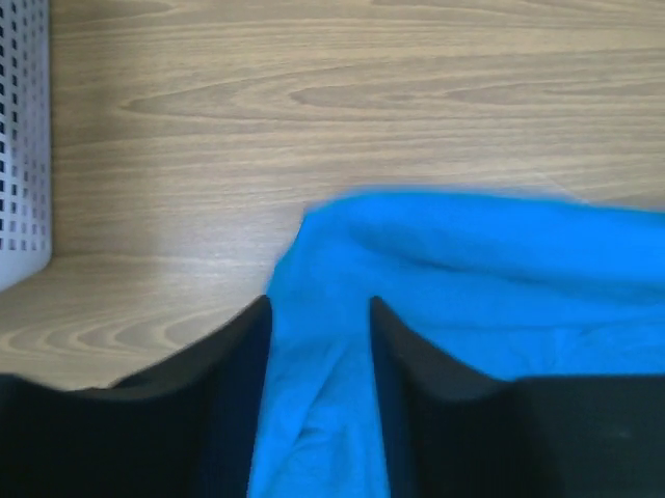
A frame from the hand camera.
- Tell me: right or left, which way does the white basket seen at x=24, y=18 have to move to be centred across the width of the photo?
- right
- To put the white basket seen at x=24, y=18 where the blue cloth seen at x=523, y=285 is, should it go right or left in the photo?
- right
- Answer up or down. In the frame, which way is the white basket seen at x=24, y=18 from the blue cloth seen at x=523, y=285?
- up
